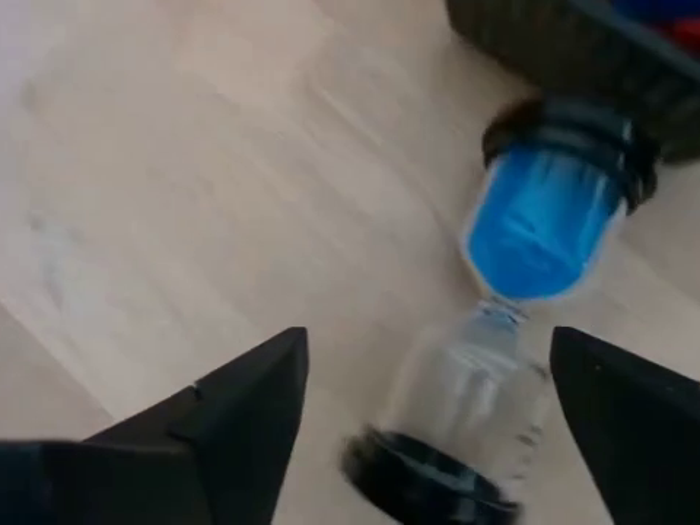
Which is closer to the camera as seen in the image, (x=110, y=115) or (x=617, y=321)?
(x=617, y=321)

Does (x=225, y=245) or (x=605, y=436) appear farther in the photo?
(x=225, y=245)

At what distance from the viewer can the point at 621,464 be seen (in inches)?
3.03

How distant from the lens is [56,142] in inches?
6.21

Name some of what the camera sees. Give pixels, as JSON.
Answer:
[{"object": "hourglass", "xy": [505, 328]}]

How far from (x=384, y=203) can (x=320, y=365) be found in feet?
0.175

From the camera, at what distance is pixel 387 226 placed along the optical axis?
14.7cm

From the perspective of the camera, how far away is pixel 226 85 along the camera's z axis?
15.9 centimetres

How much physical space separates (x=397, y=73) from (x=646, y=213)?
0.092 m

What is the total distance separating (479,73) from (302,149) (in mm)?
64

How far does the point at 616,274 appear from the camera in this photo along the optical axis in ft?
0.460

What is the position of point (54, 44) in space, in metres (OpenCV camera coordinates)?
(-0.098, -0.073, 0.164)

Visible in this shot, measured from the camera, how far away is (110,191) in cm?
15.4

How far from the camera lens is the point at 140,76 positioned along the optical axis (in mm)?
161

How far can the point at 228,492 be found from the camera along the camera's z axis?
0.068 metres

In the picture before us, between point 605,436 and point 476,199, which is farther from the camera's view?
point 476,199

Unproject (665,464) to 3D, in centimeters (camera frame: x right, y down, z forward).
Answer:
(4.7, 3.0, 6.6)

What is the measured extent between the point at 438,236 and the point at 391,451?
7.0cm
